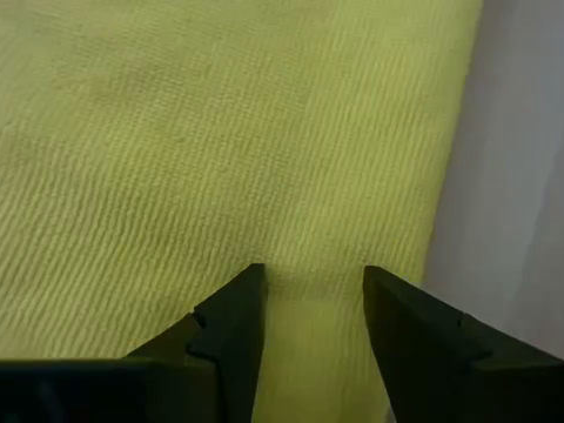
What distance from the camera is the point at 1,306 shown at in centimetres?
9.7

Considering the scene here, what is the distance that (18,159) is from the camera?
102 millimetres

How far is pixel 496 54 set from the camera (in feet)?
0.43

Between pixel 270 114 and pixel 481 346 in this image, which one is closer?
pixel 481 346

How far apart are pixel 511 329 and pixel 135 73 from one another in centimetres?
14.1

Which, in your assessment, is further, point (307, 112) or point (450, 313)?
point (307, 112)

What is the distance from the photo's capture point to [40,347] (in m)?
0.10

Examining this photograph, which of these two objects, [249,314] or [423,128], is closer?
[249,314]

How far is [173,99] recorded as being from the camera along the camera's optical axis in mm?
112

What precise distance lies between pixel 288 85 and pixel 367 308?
7.0 cm

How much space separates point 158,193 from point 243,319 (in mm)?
49

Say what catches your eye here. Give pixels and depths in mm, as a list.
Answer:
- yellow cloth (136, 153): 107 mm

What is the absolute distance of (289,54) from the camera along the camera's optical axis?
11.9 cm

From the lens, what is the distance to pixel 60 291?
3.94 inches

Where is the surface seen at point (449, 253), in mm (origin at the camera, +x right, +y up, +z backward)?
(53, -13, -121)

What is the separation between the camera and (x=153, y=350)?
0.06m

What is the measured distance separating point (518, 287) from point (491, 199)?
0.03 metres

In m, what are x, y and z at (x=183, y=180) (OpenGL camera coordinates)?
(-0.028, 0.009, -0.109)
